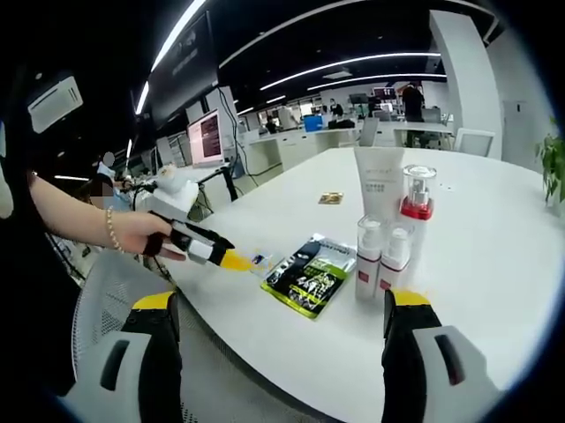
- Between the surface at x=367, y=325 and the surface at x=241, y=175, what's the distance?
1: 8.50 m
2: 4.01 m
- 2
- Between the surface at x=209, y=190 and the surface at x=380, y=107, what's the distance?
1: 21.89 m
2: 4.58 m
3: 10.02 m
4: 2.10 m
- 2
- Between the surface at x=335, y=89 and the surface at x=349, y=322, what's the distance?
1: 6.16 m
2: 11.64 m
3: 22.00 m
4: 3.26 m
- 1
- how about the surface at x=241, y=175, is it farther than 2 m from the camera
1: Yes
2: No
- 1
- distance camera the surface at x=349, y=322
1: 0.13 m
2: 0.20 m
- 2
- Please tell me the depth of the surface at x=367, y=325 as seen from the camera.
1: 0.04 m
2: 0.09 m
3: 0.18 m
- 3
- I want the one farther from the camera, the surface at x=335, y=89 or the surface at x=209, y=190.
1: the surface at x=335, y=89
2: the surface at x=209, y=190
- 1
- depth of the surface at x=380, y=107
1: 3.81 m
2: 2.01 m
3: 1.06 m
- 1
